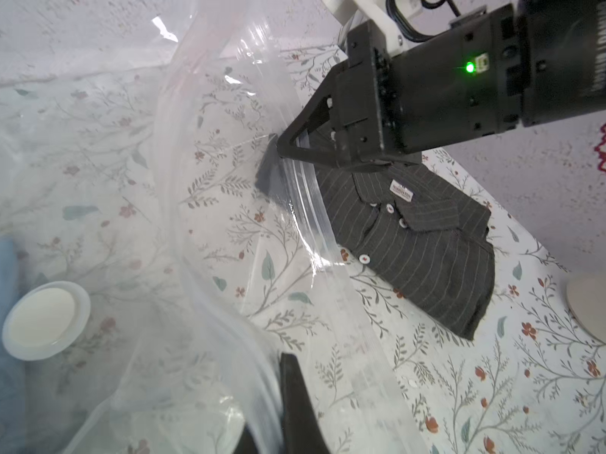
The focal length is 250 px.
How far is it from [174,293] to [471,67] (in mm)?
257

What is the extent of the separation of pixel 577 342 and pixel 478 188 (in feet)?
0.734

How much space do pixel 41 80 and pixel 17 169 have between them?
155 millimetres

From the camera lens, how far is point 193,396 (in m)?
0.197

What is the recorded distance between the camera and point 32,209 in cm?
23.0

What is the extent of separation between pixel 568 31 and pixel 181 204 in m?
0.295

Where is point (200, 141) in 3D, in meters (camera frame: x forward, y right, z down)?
(0.321, -0.135, -0.105)

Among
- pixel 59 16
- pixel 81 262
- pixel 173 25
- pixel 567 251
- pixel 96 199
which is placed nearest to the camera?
pixel 81 262

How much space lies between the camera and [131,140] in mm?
297

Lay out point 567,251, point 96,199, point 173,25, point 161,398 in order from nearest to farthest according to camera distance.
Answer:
1. point 161,398
2. point 96,199
3. point 173,25
4. point 567,251

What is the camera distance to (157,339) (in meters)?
0.206

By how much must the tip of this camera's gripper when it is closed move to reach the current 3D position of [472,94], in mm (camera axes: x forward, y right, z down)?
(34, 89, -110)

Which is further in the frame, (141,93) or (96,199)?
(141,93)

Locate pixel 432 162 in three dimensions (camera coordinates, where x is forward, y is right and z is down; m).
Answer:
(0.437, 0.213, -0.100)

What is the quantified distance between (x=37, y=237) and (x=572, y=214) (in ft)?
2.332

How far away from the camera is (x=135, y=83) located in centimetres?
34.4

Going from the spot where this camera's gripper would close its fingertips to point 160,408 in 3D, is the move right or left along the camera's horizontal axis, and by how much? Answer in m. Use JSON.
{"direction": "left", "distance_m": 0.102}

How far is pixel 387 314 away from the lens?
275 millimetres

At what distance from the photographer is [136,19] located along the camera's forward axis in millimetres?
346

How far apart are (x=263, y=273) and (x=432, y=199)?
0.262m

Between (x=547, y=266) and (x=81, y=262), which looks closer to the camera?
(x=81, y=262)

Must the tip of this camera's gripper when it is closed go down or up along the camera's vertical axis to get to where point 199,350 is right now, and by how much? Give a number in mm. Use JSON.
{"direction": "down", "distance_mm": 49}

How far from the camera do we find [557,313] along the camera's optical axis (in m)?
0.347

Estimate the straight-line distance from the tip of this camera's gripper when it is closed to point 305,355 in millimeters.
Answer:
153

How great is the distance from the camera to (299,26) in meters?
0.507

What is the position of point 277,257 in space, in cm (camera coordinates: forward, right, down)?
(27.9, -3.0, 3.2)

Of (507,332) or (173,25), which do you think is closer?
(507,332)
